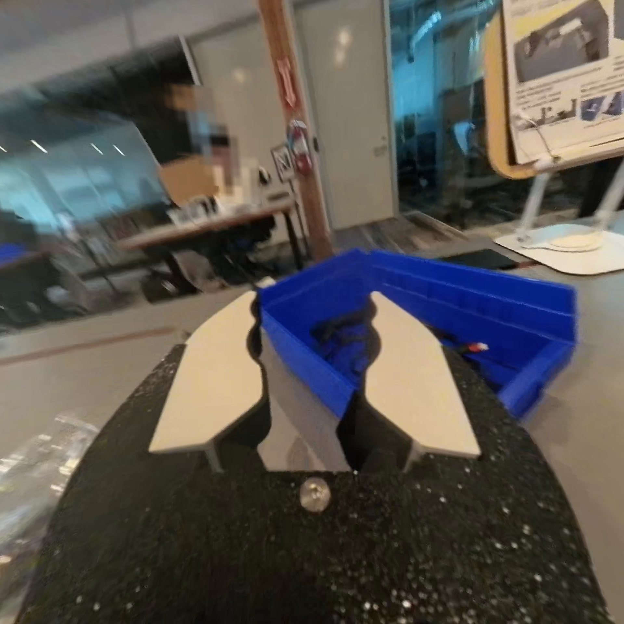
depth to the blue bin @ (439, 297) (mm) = 336
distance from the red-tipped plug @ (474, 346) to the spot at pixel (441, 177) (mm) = 3995
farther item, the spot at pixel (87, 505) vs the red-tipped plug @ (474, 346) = red-tipped plug @ (474, 346)
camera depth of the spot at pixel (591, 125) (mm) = 391
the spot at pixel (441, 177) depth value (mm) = 3475
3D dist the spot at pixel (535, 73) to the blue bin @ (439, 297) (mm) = 368
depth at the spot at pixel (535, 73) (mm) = 380
